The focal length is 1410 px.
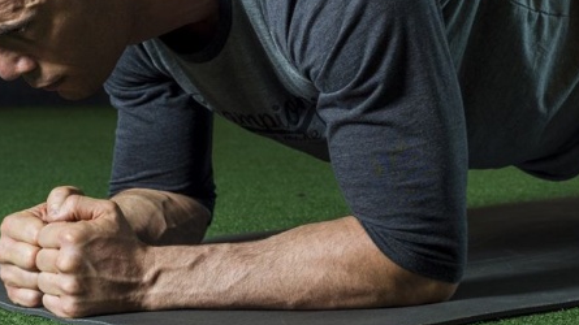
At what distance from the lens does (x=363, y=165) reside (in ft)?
3.87

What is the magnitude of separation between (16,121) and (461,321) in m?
2.53

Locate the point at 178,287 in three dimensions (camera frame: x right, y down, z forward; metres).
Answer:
(-0.10, 0.11, 1.28)

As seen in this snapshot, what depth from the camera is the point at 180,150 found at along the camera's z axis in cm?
157

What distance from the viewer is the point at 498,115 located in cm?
143

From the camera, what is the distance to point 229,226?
193 centimetres

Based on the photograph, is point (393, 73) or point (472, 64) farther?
point (472, 64)

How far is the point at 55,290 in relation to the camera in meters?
1.27

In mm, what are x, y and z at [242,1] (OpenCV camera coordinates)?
(-42, -143, 1262)

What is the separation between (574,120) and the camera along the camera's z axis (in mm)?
1575

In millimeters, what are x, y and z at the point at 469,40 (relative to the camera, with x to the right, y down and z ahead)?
(175, -118, 1363)

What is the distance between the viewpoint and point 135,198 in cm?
152

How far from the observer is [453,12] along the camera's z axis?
1.31 meters

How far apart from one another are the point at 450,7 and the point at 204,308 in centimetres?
36

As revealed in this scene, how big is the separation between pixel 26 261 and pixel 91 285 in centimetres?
8

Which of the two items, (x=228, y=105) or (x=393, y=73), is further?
(x=228, y=105)

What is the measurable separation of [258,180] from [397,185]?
1.25 metres

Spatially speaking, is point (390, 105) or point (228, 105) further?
point (228, 105)

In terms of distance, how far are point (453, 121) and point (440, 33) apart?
0.08 meters

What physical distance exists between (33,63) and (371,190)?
12.0 inches

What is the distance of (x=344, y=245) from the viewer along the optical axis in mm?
1234
